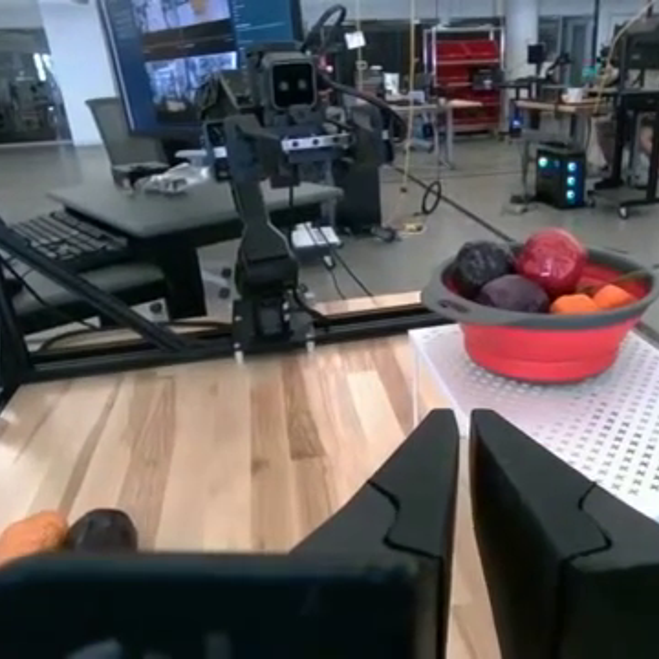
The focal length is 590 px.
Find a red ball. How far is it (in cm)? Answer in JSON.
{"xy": [550, 262], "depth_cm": 51.3}
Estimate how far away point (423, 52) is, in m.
5.381
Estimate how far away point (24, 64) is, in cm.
487.8
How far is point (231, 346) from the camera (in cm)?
89.9
